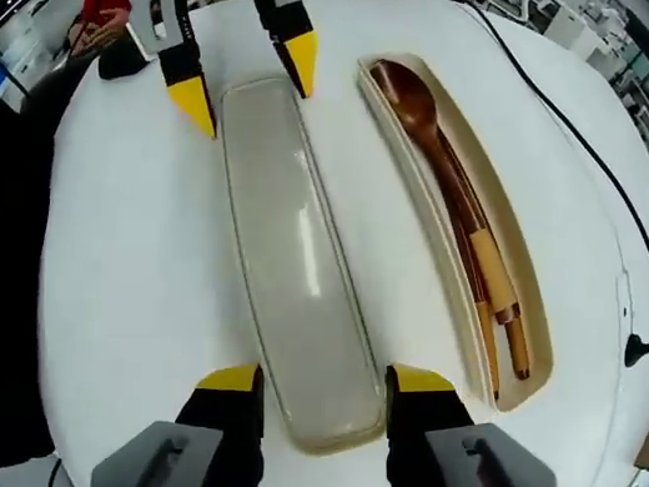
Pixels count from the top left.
Prompt: Depth of the wooden spoon at (428, 126) from the viewer in inches?
Response: 5.7

Prompt: how far is it the wooden spoon at (428, 126) to the point at (527, 322)
Give it in inches.
Response: 5.1

Prompt: What's the camera's distance to the point at (527, 322) in inches?
Response: 4.4

Prompt: Please tell me the depth of the point at (296, 220) as seen from the camera. Give it in inches.
Response: 5.3

Prompt: What's the range from the camera to the point at (116, 164) in inches?
Response: 5.9

Prompt: How far does the camera sit from the point at (382, 199) in inches?
Response: 5.7

Prompt: Tell me how far into the scene the point at (139, 346) sits, measured from the camera. Give it in inches.
Response: 4.7

Prompt: Estimate the distance from the camera to the point at (278, 259). Give it in inches.
Response: 5.1

